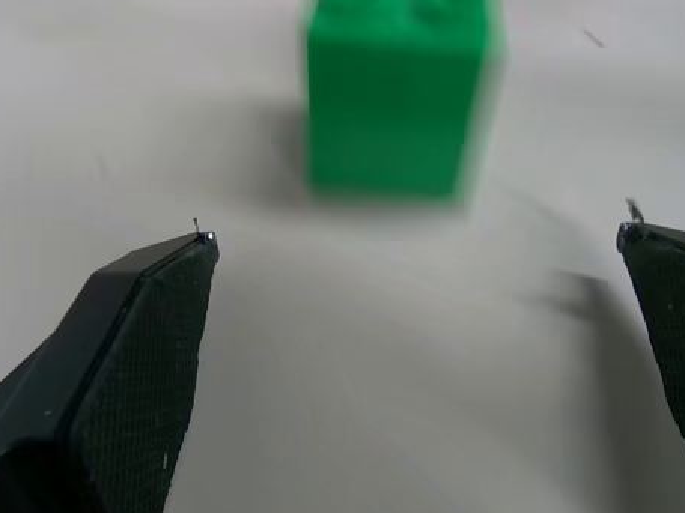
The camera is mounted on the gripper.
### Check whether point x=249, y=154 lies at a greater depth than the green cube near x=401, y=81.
Yes

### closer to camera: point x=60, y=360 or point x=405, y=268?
Point x=60, y=360

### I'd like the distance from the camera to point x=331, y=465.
Approximately 3.2 inches

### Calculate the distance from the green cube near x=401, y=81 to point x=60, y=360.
Approximately 2.4 inches

